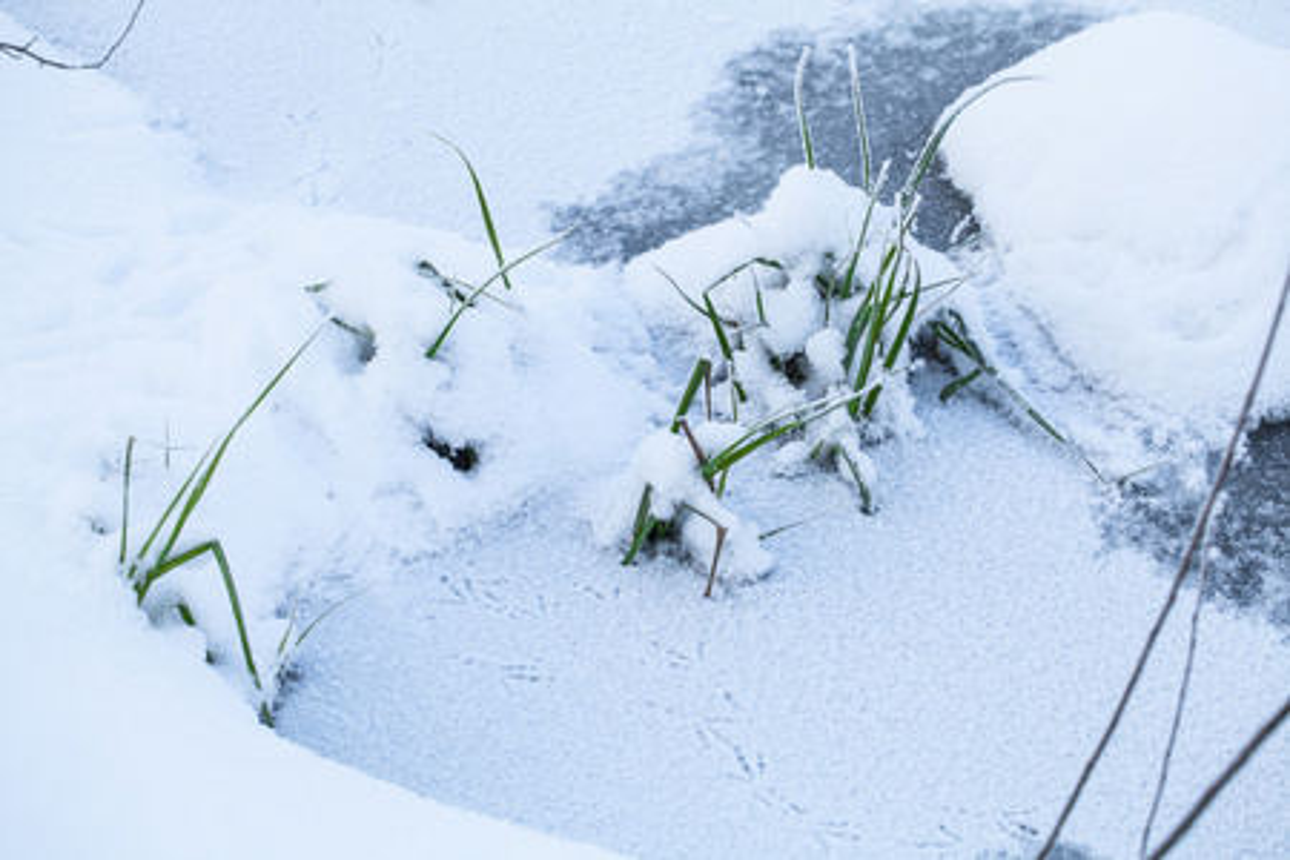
### How much is the width of the snow-covered grass clump seen at 795,348?
About 46 cm.

### The clump of grass seen at 184,554 or the snow-covered grass clump seen at 795,348: which one is nearer the camera?
The clump of grass.

### how long the clump of grass seen at 184,554 in real life
About 32 cm.

